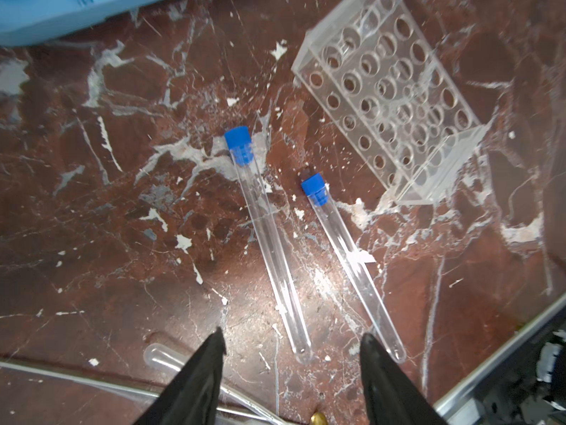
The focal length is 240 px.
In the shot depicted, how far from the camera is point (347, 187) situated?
188 millimetres

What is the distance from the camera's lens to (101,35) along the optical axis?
14.6 centimetres

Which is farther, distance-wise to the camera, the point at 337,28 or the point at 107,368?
the point at 337,28

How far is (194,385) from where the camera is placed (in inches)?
2.77

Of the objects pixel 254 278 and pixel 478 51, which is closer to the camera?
pixel 254 278

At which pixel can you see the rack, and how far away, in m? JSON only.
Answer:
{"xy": [393, 110], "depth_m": 0.193}

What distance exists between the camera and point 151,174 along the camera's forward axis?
15.4cm

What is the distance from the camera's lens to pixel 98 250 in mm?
148

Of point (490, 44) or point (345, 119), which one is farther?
point (490, 44)

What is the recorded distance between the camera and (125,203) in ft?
0.496

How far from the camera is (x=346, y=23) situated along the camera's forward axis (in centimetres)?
18.3

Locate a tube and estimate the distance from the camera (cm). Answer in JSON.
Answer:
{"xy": [268, 239], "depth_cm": 17.3}

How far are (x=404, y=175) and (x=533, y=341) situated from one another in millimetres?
220

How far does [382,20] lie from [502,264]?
24.2cm

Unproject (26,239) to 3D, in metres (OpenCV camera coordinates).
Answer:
(-0.145, 0.014, 0.140)

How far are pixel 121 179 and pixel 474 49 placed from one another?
12.34 inches

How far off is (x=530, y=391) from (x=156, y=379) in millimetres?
338

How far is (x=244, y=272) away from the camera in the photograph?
0.170m

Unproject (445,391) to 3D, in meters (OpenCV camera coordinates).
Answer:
(0.151, 0.156, 0.216)
